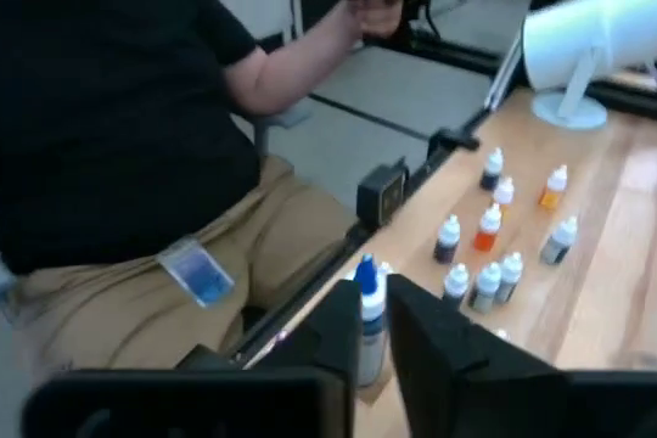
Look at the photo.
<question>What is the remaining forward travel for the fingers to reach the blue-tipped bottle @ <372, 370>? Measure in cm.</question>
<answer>around 12.0 cm</answer>
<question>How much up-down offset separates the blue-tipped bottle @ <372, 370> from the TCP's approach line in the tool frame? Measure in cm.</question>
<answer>down by 13.4 cm</answer>
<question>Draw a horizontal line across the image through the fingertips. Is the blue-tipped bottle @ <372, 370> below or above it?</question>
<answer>below</answer>
